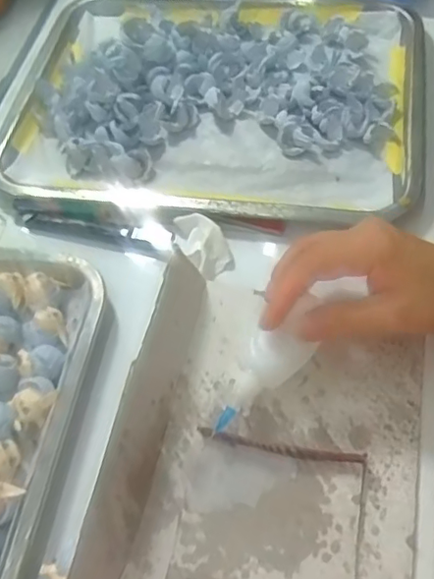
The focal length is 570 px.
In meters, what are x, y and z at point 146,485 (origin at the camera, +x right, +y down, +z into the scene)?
(-0.041, 0.116, 0.349)

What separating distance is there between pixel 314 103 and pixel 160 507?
1.077ft

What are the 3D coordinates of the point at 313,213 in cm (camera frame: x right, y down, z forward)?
(7.2, -5.6, 41.9)

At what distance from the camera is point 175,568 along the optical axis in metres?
0.33

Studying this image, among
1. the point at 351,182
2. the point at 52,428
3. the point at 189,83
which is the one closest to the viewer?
the point at 52,428

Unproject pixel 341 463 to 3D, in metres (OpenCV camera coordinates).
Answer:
(0.074, 0.103, 0.339)

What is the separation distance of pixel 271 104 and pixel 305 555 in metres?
0.34

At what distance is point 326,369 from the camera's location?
1.231 feet

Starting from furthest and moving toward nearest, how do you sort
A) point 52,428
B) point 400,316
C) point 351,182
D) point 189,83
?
point 189,83 > point 351,182 > point 52,428 > point 400,316

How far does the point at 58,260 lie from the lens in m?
0.42

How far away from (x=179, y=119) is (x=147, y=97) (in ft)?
0.10

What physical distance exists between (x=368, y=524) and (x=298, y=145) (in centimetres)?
28.3

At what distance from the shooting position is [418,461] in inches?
13.33

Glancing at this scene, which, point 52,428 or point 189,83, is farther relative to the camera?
point 189,83

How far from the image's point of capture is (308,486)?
1.107 ft

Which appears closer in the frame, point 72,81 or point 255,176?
point 255,176

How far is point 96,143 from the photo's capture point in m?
0.48

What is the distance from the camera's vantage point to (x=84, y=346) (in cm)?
38.3

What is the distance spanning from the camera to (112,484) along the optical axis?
0.32 metres

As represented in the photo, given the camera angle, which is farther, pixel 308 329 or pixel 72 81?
pixel 72 81

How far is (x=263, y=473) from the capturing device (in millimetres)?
344

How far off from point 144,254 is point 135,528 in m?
0.19

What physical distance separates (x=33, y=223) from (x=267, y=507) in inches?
11.05
